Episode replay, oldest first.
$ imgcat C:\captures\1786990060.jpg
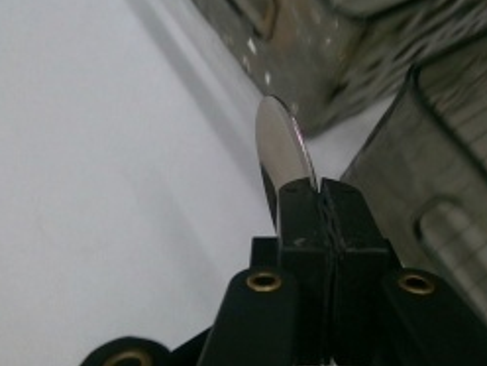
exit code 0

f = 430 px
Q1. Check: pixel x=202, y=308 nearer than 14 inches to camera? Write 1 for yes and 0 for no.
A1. 1

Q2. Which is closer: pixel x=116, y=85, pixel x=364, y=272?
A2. Pixel x=364, y=272, I think.

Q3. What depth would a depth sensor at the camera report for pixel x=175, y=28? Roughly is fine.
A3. About 9 inches from the camera.

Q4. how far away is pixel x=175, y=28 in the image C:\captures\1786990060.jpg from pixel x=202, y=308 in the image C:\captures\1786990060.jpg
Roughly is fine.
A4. Roughly 5 inches in a straight line.

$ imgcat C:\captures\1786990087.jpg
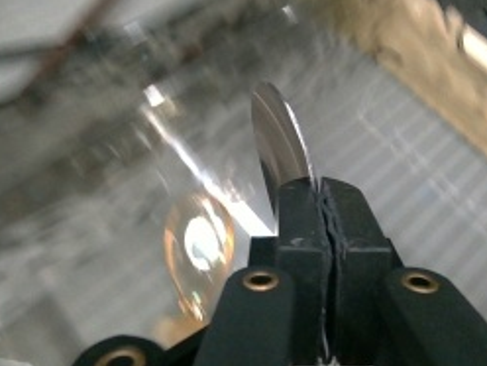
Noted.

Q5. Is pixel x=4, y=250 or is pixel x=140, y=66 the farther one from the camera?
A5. Pixel x=140, y=66, by depth.

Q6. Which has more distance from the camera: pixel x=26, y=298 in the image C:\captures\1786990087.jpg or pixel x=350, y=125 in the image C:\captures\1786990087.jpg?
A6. I think pixel x=350, y=125 in the image C:\captures\1786990087.jpg.

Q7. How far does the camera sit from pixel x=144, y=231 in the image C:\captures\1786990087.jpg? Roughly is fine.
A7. Close to 8 inches.

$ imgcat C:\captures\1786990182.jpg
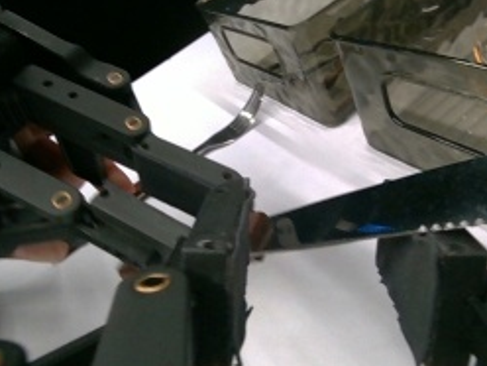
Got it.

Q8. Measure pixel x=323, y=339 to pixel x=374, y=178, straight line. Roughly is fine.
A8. The distance is about 4 inches.

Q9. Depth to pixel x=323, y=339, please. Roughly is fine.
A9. 7 inches from the camera.

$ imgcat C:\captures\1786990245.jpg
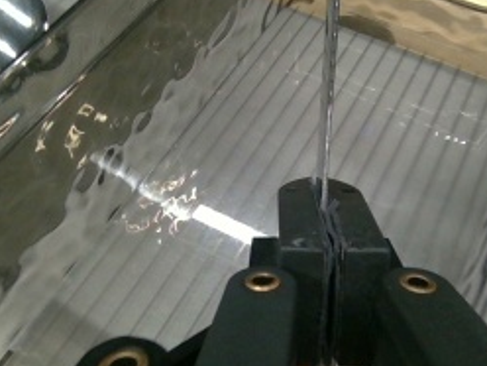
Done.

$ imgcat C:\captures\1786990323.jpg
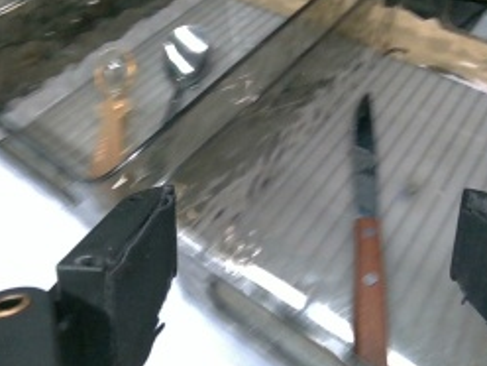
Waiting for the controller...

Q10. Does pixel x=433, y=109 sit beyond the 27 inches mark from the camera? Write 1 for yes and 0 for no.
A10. 0

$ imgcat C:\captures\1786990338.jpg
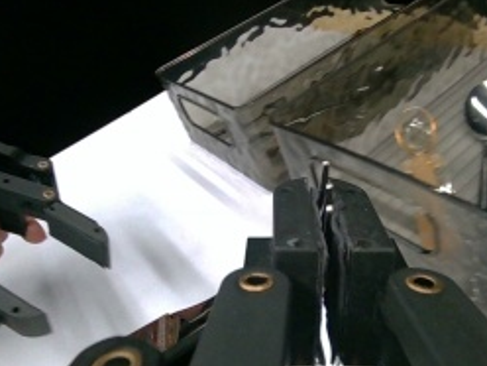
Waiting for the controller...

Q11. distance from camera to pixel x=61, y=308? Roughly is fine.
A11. The camera is 12 inches from pixel x=61, y=308.

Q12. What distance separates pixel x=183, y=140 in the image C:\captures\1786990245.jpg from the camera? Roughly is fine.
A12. About 9 inches.

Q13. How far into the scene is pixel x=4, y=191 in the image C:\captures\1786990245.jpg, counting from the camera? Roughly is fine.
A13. I'd say 6 inches.

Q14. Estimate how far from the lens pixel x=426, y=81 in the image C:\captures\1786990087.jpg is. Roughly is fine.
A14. Roughly 9 inches from the viewpoint.

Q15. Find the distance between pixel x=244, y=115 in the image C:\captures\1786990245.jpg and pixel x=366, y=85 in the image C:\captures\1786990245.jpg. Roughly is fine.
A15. ~3 inches

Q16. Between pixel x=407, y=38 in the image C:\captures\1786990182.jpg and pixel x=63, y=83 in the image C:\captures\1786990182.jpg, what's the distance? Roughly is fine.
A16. Close to 8 inches.

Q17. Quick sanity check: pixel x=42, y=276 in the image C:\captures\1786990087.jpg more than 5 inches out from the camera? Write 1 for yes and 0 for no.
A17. 1

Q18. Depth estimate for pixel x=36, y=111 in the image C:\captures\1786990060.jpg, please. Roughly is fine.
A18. About 8 inches.

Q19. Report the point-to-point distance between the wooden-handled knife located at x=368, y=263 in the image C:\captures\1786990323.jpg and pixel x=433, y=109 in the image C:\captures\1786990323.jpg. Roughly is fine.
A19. roughly 5 inches

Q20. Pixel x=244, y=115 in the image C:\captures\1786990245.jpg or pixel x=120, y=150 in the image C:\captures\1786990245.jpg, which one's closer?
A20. Closer: pixel x=120, y=150 in the image C:\captures\1786990245.jpg

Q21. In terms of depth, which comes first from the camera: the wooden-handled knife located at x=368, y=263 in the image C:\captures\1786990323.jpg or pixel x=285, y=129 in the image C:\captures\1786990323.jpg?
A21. That would be the wooden-handled knife located at x=368, y=263 in the image C:\captures\1786990323.jpg.

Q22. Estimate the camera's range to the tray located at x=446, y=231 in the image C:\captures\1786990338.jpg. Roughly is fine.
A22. I'd estimate 7 inches.

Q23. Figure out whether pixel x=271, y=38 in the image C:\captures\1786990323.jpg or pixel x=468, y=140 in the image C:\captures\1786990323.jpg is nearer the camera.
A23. Pixel x=271, y=38 in the image C:\captures\1786990323.jpg is nearer the lens.

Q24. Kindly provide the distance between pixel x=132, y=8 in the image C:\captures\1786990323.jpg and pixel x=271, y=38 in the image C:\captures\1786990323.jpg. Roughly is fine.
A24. Best guess: 7 inches.

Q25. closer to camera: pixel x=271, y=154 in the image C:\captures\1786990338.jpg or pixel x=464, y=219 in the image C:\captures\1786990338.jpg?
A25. I'd say pixel x=464, y=219 in the image C:\captures\1786990338.jpg.

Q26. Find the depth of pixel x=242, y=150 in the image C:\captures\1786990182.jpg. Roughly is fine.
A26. Looks like 13 inches.

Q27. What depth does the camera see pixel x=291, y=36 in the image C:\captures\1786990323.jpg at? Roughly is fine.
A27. Depth: 10 inches.

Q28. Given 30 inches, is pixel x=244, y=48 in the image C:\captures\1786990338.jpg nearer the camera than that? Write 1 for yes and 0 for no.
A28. 1

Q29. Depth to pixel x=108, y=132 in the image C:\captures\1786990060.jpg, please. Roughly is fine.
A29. That's 7 inches.

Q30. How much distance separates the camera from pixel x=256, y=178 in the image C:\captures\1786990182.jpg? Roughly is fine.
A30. 11 inches or so.

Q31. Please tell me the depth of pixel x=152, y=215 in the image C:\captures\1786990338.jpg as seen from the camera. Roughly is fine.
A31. Around 14 inches.

